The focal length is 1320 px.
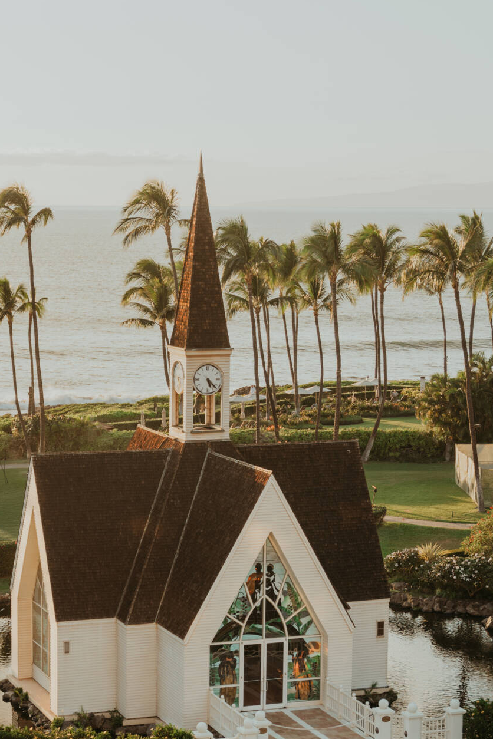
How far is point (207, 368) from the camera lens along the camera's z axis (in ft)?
124

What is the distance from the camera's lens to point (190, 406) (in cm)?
3788

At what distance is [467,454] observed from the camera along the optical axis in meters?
65.9

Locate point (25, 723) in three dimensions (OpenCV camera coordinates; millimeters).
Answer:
(-6011, 9652, 35219)

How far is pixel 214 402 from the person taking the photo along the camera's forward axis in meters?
38.4

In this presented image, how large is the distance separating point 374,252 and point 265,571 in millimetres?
31860

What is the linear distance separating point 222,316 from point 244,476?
18.6 feet

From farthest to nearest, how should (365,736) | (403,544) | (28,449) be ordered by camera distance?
(28,449)
(403,544)
(365,736)

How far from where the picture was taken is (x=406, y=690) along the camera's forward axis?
128 feet

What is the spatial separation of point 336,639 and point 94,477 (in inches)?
316

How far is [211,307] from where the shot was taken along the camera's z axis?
1510 inches

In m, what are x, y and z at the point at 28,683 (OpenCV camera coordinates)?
(-6.29, 9.10, 37.43)

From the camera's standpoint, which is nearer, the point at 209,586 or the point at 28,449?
the point at 209,586

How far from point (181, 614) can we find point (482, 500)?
31.2 meters

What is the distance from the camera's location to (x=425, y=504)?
205ft

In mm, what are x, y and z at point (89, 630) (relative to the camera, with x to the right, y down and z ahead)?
(-4216, 7010, 34941)

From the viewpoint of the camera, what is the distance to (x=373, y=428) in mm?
72633

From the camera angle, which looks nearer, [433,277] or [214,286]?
[214,286]

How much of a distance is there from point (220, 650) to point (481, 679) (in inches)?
408

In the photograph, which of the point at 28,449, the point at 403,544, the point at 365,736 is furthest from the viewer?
the point at 28,449

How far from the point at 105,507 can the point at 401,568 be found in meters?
17.1

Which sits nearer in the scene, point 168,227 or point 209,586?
point 209,586

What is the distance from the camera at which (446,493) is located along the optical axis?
2558 inches
